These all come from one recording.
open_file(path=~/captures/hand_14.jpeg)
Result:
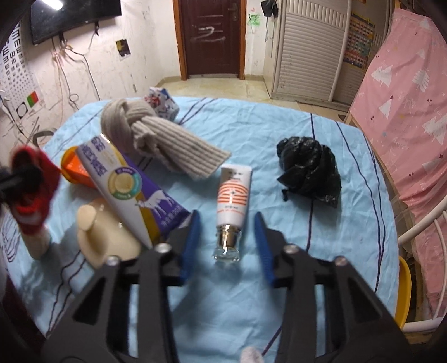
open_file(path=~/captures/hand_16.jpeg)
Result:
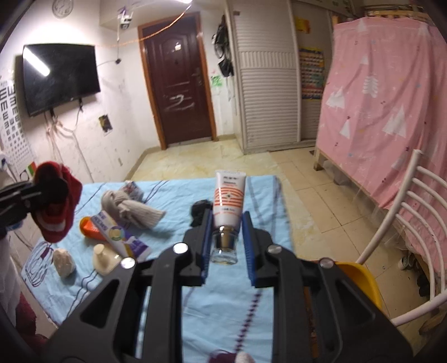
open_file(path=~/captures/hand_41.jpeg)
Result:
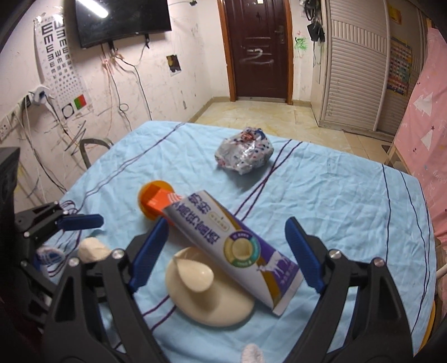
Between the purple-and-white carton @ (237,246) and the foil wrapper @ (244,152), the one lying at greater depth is the foil wrapper.
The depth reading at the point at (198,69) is 192 cm.
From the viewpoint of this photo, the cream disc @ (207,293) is 10 cm away.
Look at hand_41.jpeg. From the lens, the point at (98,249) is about 11 cm away.
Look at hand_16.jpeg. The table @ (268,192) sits 32 cm from the camera.
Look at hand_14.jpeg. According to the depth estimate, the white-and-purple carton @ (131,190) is 11 cm from the camera.
